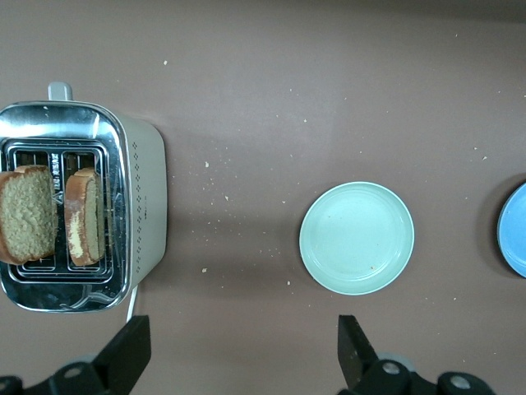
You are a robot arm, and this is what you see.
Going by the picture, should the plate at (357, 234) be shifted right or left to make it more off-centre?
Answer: right
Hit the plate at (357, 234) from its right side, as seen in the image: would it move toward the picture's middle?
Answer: yes
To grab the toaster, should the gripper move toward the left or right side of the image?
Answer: left
